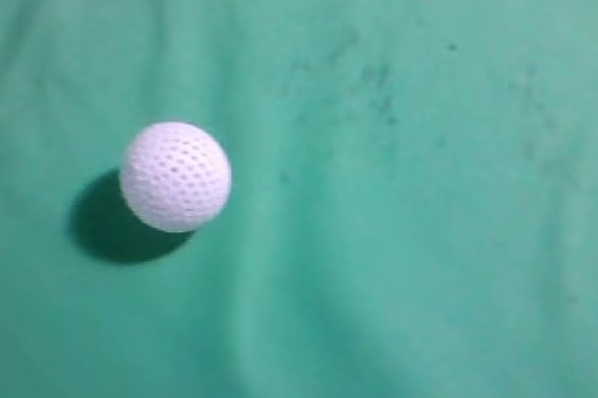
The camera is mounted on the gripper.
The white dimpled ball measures 3.8 centimeters across.
